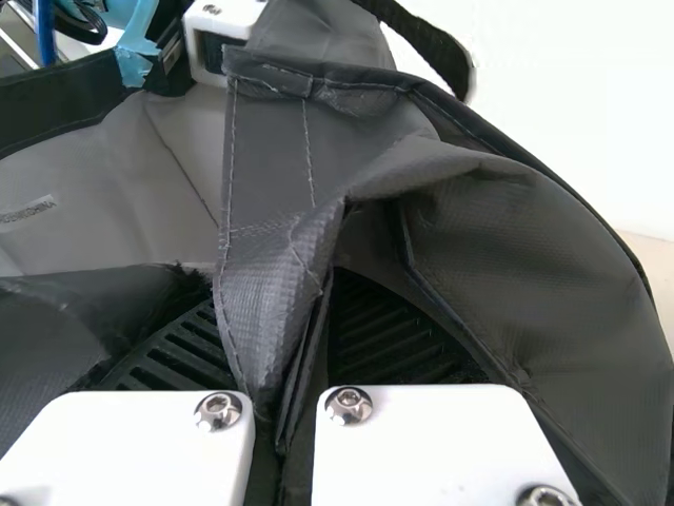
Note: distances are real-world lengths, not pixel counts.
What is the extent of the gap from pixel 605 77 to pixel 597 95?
17 millimetres

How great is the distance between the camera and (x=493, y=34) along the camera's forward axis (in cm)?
37.3

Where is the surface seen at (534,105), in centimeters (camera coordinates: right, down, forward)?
(19.0, -14.1, 39.6)

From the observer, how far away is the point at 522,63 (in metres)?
0.372

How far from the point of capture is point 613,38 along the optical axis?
0.304 m

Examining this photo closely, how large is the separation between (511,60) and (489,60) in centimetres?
2.4

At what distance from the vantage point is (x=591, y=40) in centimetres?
31.6

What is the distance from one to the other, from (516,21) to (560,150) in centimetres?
13.4

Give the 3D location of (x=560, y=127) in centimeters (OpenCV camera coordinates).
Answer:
(21.3, -12.0, 39.2)

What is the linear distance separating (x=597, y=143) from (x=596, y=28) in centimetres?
10.7

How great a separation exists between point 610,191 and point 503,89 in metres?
0.146

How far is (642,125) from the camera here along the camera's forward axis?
0.335 meters

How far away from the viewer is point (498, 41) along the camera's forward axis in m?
0.374

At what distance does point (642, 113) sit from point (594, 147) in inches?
2.19

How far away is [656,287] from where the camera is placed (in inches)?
14.64

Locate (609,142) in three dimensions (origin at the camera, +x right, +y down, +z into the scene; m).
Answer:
(0.243, -0.098, 0.367)

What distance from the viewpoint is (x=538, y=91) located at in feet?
1.249

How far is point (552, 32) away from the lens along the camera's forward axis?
33.3 cm
